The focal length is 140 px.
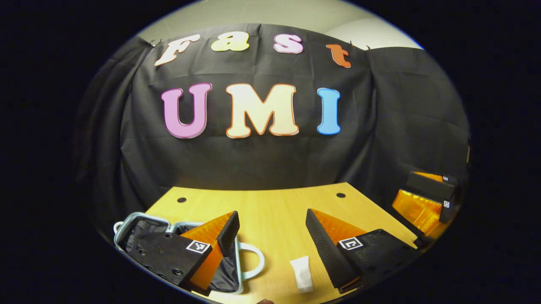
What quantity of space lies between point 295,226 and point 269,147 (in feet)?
1.364

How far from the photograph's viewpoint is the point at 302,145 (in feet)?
2.155

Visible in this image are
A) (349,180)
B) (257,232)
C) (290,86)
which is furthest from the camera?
(349,180)

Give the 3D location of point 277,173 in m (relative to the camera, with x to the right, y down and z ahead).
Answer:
(0.039, 0.115, 0.684)

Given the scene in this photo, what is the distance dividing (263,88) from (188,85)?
1.255 ft

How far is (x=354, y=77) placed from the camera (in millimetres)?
574

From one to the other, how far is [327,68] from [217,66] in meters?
0.581

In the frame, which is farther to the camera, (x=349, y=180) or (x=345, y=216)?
(x=349, y=180)

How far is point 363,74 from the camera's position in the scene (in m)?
0.563

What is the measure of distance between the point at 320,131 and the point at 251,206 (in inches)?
20.47

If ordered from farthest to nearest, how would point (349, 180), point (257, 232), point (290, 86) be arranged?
1. point (349, 180)
2. point (290, 86)
3. point (257, 232)

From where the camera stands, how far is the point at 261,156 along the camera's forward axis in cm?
65.1

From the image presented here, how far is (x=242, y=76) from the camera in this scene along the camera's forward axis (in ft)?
1.732

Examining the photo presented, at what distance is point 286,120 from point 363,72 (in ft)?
2.225

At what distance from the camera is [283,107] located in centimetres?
59.5

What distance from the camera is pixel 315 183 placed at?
2.376ft

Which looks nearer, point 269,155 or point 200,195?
point 200,195

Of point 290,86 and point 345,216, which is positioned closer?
point 345,216

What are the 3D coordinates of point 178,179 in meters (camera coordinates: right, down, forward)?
(-0.529, 0.167, 0.635)

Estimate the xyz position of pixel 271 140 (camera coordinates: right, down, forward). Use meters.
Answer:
(0.006, -0.073, 0.632)

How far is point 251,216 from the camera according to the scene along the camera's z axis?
406 millimetres

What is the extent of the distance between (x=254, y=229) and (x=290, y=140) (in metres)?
0.470

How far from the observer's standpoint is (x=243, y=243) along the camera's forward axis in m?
0.267
